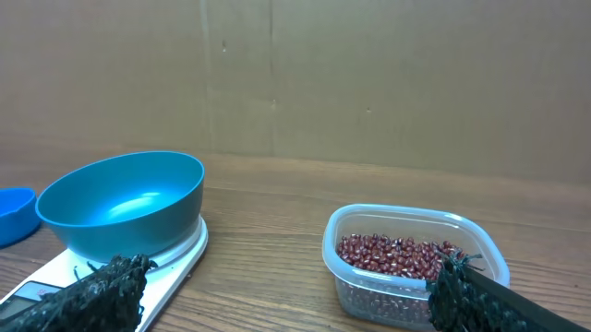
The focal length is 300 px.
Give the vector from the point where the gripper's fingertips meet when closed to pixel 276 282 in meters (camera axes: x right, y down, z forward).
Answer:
(-0.018, 0.098, 0.241)

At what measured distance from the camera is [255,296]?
31.9 cm

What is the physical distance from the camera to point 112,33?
63.7cm

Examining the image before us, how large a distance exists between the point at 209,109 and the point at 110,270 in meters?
0.61

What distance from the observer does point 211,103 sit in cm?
65.1

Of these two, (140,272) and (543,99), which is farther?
(543,99)

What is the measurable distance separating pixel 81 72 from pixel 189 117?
279 mm

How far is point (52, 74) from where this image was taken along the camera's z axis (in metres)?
0.70

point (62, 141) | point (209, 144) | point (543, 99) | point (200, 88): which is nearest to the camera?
point (543, 99)

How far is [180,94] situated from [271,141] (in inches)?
8.86

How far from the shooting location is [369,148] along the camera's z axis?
0.61 metres

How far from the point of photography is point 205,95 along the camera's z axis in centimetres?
64.6

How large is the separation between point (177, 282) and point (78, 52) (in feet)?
2.08

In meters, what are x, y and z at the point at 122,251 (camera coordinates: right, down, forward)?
(-0.163, 0.083, 0.285)

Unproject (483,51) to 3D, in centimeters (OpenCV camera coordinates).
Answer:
(32.5, -19.3, 50.6)

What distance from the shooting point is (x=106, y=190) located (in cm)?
39.0

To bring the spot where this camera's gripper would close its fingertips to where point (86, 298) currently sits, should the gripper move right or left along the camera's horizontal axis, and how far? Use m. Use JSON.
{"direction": "left", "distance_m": 0.048}

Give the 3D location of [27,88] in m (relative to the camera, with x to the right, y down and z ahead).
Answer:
(-0.658, -0.187, 0.736)

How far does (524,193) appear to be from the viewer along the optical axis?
512mm

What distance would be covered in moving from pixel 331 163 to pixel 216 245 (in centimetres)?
31.6

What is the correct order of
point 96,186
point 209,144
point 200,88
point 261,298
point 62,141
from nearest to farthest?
point 261,298 → point 96,186 → point 200,88 → point 209,144 → point 62,141

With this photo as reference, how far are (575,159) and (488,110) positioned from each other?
0.589 ft

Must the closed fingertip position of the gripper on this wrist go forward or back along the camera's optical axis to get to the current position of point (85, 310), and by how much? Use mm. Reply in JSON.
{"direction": "back", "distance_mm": 26}

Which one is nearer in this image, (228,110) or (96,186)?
(96,186)

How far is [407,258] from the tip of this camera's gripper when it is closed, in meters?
0.25

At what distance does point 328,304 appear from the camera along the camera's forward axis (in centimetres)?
30.9

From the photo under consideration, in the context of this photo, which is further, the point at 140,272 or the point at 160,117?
the point at 160,117
